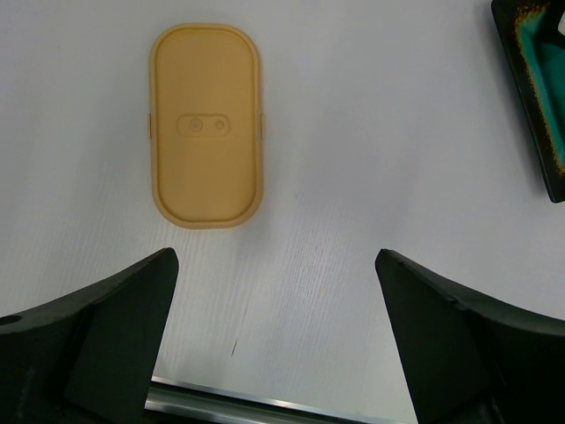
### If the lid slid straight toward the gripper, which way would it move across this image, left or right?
right

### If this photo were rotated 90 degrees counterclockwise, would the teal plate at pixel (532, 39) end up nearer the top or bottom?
top

